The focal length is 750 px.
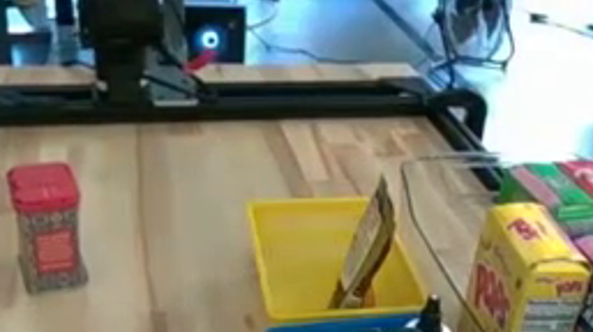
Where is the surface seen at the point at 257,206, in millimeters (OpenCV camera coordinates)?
(-31, 33, 604)

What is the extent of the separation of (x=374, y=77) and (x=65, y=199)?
0.530 m

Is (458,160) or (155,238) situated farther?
(458,160)

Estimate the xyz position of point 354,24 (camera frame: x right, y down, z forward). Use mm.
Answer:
(280, -667, 3667)

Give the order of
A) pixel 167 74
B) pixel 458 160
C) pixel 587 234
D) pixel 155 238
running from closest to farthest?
pixel 587 234, pixel 155 238, pixel 458 160, pixel 167 74

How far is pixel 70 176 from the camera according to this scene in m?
0.583

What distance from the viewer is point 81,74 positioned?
37.33 inches

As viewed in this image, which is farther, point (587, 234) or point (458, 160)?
point (458, 160)

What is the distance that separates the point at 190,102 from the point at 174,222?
0.231 metres

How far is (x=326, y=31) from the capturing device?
3527mm

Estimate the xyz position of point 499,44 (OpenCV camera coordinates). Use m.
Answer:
(0.933, -0.549, 3.483)

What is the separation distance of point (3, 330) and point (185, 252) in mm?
162

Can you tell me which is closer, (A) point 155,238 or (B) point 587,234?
(B) point 587,234

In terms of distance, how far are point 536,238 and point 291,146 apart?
42.0 centimetres

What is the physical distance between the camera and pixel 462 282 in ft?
2.058

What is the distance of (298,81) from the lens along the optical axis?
0.966 meters

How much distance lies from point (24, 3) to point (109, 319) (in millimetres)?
1838

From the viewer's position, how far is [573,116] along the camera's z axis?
122.49 inches

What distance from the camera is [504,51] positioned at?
11.820 ft

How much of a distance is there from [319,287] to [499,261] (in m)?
0.181

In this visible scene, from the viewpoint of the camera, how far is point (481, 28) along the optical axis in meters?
3.390

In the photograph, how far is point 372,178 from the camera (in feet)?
2.563

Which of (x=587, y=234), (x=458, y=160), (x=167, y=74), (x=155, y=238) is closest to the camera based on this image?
(x=587, y=234)
